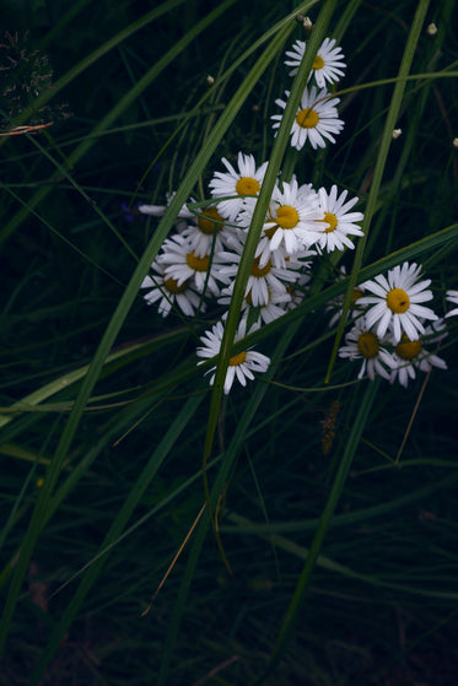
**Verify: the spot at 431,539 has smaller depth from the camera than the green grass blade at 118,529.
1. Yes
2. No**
2. No

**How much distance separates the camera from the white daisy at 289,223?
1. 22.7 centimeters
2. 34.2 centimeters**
2. 34.2 centimeters

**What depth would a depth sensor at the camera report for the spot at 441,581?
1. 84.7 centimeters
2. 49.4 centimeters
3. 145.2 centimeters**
2. 49.4 centimeters

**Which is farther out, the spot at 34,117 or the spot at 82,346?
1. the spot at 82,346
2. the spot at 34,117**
1. the spot at 82,346

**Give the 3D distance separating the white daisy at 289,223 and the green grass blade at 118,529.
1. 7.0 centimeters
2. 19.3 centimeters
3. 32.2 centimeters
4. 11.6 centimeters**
2. 19.3 centimeters

